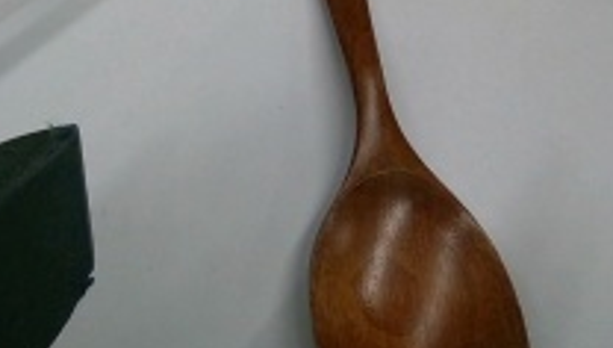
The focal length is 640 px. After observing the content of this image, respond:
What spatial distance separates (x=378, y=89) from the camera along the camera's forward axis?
6.38 inches

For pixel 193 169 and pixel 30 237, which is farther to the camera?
pixel 193 169

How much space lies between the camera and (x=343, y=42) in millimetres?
172

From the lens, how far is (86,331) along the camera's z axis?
14.0cm

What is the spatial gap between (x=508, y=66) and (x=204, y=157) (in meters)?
0.088

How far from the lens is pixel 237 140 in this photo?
0.538 feet

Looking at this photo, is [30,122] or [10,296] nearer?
[10,296]

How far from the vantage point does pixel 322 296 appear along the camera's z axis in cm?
13.4

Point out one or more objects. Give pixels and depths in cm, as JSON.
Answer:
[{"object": "brown wooden spoon", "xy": [411, 269], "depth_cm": 13.4}]

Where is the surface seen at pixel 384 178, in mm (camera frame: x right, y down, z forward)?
(18, 1, 144)

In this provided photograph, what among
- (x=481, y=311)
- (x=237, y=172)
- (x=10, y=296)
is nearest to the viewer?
(x=10, y=296)

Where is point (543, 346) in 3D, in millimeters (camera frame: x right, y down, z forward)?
(51, 37, 139)

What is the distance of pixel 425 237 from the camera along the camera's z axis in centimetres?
13.7

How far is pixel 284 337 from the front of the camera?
0.139 metres

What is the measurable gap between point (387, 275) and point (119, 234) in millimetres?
62

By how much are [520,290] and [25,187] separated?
109 mm

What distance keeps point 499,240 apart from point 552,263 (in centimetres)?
1.3

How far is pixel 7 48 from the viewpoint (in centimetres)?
17.8
